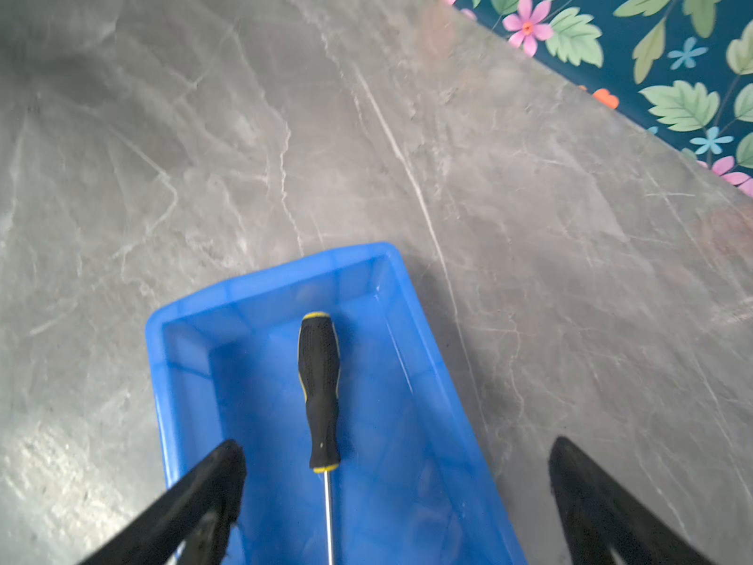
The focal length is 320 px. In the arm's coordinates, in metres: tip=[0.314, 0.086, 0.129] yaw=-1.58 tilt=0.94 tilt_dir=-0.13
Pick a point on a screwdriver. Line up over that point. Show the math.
Screwdriver: pixel (317, 342)
Spot straight below the gripper: (358, 446)
Error right in the image ≈ -0.028 m
Error up in the image ≈ 0.053 m
Image right, in the arm's axes = (cos(yaw), sin(yaw)) = (cos(-1.58), sin(-1.58)) = (-0.009, -1.000)
Image up, in the arm's axes = (-sin(yaw), cos(yaw)) = (1.000, -0.009)
Move = error right × image right + error up × image up = -0.028 × (-0.009, -1.000) + 0.053 × (1.000, -0.009) = (0.053, 0.028) m
Goal = tip + move = (0.314, 0.086) + (0.053, 0.028) = (0.367, 0.114) m
Distance to move = √(0.053² + 0.028²) = 0.060 m
Lined up already (within 0.02 m)? 0.060 ≥ 0.02, so no
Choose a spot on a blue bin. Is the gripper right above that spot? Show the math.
Blue bin: pixel (418, 503)
Spot straight below the gripper: (358, 446)
Error right in the image ≈ 0.036 m
Error up in the image ≈ -0.029 m
Image right, in the arm's axes = (cos(yaw), sin(yaw)) = (cos(-1.58), sin(-1.58)) = (-0.009, -1.000)
Image up, in the arm's axes = (-sin(yaw), cos(yaw)) = (1.000, -0.009)
Move = error right × image right + error up × image up = 0.036 × (-0.009, -1.000) + (-0.029) × (1.000, -0.009) = (-0.029, -0.036) m
Goal = tip + move = (0.314, 0.086) + (-0.029, -0.036) = (0.285, 0.050) m
Distance to move = √((-0.029)² + (-0.036)²) = 0.046 m
Lined up (within 0.02 m)? 0.046 ≥ 0.02, so no
